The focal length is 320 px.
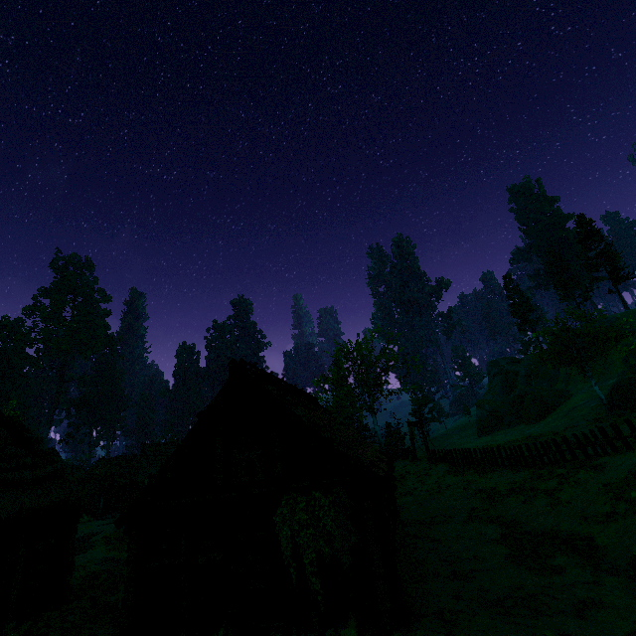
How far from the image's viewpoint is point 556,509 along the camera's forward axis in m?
13.9

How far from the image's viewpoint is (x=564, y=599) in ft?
27.4

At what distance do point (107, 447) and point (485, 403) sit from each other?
81343 millimetres

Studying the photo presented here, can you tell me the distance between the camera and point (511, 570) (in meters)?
10.4

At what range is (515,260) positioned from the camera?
79375 mm

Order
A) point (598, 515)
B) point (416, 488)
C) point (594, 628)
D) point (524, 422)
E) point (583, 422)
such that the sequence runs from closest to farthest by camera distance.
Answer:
point (594, 628)
point (598, 515)
point (416, 488)
point (583, 422)
point (524, 422)

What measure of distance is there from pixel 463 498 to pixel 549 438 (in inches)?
554

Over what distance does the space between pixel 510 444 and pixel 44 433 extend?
81654 mm

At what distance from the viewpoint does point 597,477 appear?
1338cm

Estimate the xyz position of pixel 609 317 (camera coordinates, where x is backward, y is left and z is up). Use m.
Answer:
(-44.16, -40.50, 0.07)

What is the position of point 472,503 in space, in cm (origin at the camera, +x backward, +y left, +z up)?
(-1814, -882, -1057)

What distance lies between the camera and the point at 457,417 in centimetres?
7912

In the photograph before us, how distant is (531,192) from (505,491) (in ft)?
268

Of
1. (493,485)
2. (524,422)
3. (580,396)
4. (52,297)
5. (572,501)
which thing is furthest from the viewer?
(52,297)

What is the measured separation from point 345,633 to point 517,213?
92.7 m

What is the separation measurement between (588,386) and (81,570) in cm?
5286

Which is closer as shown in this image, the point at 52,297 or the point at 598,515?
the point at 598,515

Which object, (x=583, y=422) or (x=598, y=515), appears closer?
(x=598, y=515)

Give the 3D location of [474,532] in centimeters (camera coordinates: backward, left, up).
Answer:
(-1463, -720, -985)

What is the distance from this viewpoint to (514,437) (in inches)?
1390

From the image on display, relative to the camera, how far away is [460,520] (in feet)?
55.2

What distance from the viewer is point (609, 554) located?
10.3 m

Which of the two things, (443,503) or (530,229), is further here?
(530,229)
